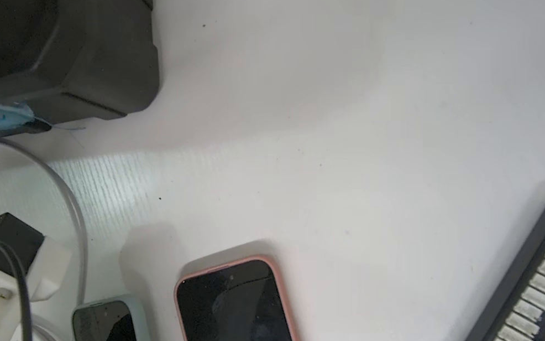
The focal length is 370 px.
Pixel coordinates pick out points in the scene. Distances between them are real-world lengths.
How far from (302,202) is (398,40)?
102 millimetres

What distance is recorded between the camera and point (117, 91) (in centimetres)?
21.9

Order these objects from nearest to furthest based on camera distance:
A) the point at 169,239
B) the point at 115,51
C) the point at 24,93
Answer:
the point at 24,93 < the point at 115,51 < the point at 169,239

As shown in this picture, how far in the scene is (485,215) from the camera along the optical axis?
0.219 meters

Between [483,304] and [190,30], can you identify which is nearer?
[483,304]

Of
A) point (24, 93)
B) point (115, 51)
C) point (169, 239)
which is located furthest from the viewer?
point (169, 239)

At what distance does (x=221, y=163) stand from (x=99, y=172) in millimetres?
99

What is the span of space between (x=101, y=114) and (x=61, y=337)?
16.6 centimetres

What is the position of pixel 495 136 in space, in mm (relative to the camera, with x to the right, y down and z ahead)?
(118, -15, 223)

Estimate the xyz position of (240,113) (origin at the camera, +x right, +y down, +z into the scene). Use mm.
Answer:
(-23, -34, 252)

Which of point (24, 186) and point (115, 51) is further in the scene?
point (24, 186)

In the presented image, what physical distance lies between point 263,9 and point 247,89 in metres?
0.049

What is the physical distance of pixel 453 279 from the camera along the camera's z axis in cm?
21.7

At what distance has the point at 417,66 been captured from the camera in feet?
0.770

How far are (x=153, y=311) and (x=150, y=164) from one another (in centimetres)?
9.9

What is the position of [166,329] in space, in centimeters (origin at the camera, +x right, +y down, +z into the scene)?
(-7.6, 10.5, 24.6)

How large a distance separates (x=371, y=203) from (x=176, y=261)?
0.436 ft

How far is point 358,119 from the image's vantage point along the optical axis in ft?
0.779

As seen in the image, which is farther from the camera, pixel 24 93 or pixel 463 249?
pixel 463 249

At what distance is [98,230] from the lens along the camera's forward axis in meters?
0.265

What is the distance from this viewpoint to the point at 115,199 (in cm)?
26.5

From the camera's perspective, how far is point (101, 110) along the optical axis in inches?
9.29

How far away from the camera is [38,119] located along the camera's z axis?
23.3 cm
